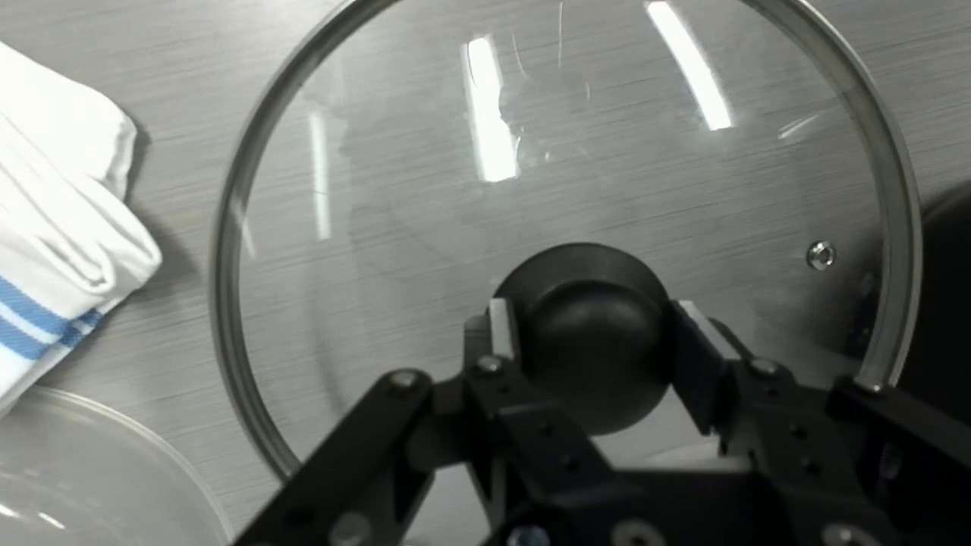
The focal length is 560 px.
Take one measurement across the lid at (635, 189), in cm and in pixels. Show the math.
Physical size ≈ 25.3 cm
Opposite edges: (213, 254), (904, 148)
Size in pixels = √((904 − 213)² + (254 − 148)²) = 699 px
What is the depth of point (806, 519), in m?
0.076
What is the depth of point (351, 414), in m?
0.109
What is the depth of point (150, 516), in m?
0.310
